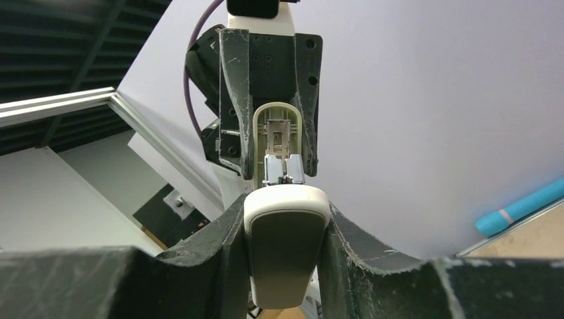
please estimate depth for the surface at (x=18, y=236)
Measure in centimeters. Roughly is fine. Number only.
230
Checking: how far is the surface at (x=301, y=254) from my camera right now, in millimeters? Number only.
72
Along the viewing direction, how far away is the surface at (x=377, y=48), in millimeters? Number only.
620
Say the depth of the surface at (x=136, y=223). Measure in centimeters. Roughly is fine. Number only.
299
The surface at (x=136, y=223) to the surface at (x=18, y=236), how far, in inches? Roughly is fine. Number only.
36
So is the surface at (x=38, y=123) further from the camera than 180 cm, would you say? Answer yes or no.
Yes.
